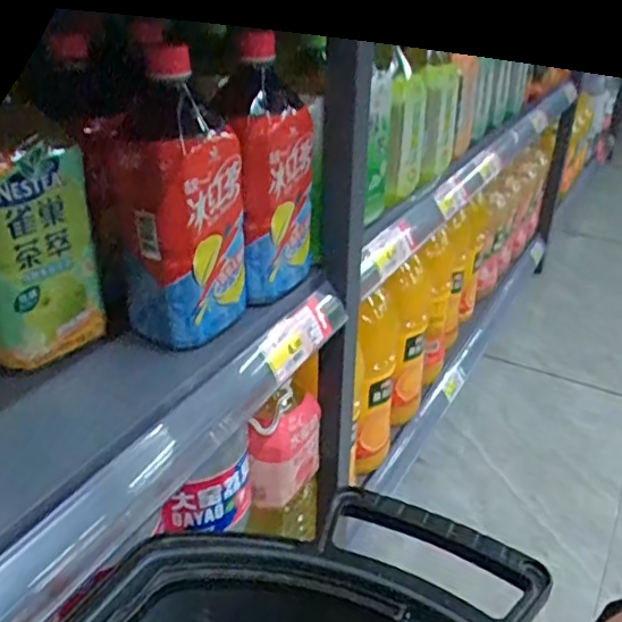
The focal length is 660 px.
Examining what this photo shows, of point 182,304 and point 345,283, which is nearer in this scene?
point 182,304

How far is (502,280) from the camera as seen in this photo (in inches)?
61.00

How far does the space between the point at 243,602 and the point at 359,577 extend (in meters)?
0.09

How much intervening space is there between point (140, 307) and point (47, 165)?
0.409 ft

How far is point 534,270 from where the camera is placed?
171.3cm

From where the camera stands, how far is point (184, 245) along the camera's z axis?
474 millimetres

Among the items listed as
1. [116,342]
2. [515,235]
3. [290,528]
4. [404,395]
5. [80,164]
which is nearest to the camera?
[80,164]

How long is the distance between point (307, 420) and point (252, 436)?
0.07m

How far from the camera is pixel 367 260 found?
0.69 m

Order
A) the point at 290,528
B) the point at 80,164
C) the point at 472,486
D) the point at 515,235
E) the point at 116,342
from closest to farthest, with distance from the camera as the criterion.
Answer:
the point at 80,164, the point at 116,342, the point at 290,528, the point at 472,486, the point at 515,235

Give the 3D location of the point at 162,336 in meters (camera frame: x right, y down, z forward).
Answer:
(-0.114, 0.020, 0.512)

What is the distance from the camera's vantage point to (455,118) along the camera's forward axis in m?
0.85

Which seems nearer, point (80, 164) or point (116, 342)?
point (80, 164)

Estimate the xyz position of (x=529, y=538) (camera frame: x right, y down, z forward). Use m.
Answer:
(0.332, 0.346, 1.010)

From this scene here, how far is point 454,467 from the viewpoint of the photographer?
1141 mm

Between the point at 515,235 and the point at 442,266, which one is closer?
the point at 442,266

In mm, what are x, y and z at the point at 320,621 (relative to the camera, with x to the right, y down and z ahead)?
(7, 222, 474)

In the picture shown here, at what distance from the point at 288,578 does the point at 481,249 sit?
3.069 ft

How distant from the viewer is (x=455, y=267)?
3.678 feet

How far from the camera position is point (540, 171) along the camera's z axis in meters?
1.48

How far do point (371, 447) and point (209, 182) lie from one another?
21.62 inches

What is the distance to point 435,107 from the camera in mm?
790

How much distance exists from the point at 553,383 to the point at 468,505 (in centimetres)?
37.7
